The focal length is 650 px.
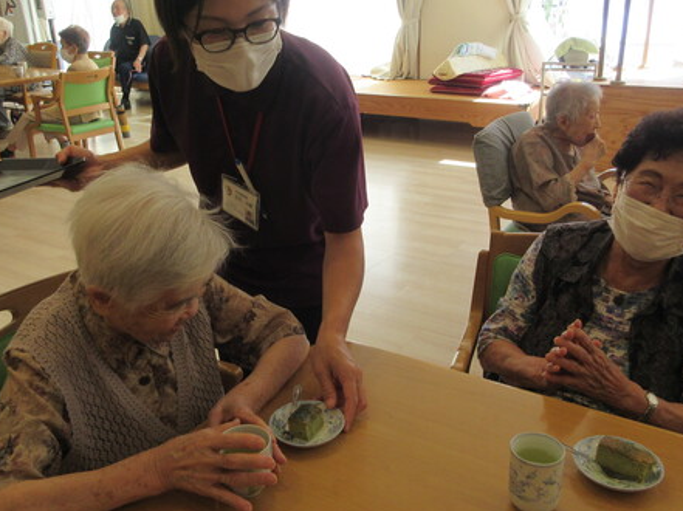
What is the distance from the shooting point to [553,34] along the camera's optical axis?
21.4ft

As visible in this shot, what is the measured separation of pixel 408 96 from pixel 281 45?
5.32m

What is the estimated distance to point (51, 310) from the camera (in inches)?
43.0

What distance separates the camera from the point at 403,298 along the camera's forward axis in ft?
11.0

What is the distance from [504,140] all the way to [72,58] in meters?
5.06

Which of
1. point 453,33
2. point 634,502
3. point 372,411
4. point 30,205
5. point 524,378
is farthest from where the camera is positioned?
point 453,33

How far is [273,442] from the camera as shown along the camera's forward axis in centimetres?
102

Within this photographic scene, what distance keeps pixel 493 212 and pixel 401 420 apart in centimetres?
166

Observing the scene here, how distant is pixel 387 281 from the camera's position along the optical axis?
356cm

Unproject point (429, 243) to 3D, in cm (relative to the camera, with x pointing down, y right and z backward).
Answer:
(-7, 55, -404)

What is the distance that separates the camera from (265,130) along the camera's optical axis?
1.37m

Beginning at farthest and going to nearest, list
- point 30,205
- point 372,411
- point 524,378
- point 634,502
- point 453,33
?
point 453,33 > point 30,205 > point 524,378 > point 372,411 > point 634,502

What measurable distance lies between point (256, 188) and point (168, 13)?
1.31 ft

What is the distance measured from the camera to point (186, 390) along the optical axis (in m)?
1.21

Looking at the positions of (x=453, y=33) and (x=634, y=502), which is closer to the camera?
(x=634, y=502)

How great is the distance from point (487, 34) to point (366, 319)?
4803 millimetres

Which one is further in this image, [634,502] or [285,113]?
[285,113]

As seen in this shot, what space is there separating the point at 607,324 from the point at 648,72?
5.07 m

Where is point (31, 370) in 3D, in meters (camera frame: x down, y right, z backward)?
(0.18, -0.48, -1.01)

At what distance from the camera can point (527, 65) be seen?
261 inches

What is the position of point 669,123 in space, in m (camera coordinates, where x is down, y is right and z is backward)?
(-0.28, 0.70, -1.37)

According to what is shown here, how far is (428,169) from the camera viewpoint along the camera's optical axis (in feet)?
18.6

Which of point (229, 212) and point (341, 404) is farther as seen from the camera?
point (229, 212)
